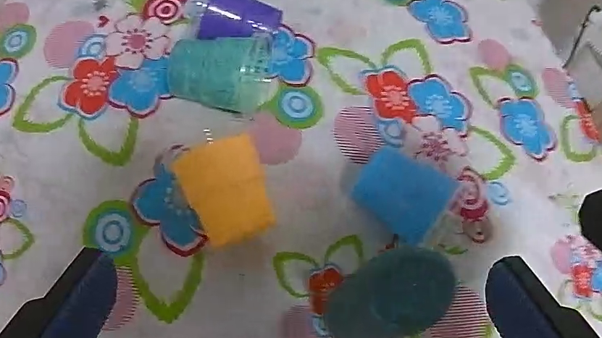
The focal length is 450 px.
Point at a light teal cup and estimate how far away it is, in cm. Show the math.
Pixel: (219, 75)
Edges: (218, 38), (221, 109)
Size in pixels = sqrt((221 - 218)^2 + (109 - 38)^2) = 71 px
Physical size ≈ 6.0 cm
Distance from the camera = focal length * physical size / size in pixels = 450 * 6.0 / 71 = 38.0 cm
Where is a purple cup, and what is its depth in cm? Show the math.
Pixel: (238, 10)
Edges: (204, 8), (265, 33)
Size in pixels = sqrt((265 - 204)^2 + (33 - 8)^2) = 66 px
Physical size ≈ 6.1 cm
Distance from the camera = focal length * physical size / size in pixels = 450 * 6.1 / 66 = 41.6 cm
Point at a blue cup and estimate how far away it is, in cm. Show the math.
Pixel: (403, 195)
Edges: (362, 167), (439, 218)
Size in pixels = sqrt((439 - 362)^2 + (218 - 167)^2) = 92 px
Physical size ≈ 7.2 cm
Distance from the camera = focal length * physical size / size in pixels = 450 * 7.2 / 92 = 35.2 cm
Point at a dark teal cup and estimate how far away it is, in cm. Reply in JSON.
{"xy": [389, 297], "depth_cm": 23.1}
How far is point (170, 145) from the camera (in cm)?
37.7
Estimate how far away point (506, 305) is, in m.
0.09
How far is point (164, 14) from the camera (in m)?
0.46
